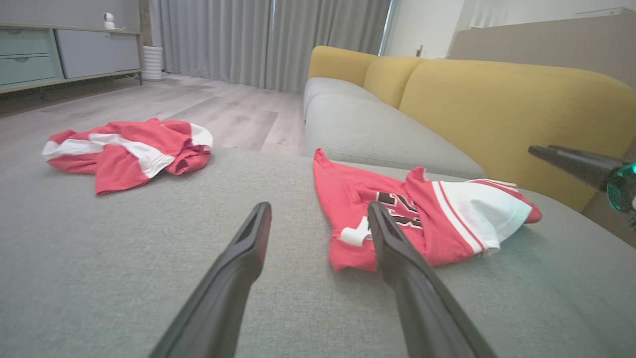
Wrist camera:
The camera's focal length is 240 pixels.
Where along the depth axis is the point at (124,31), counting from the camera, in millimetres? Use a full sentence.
The point at (124,31) appears at a camera distance of 2054 mm.

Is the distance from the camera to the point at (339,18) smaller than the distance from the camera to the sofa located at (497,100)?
No.

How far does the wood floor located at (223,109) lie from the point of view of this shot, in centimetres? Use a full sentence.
The wood floor located at (223,109) sits 213.9 cm from the camera.

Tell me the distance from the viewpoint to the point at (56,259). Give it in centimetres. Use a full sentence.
The camera sees the point at (56,259) at a depth of 20.4 cm.

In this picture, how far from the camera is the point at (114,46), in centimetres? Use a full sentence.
In this image, the depth of the point at (114,46) is roughly 197.9 cm.

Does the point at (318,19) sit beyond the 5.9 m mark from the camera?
No.

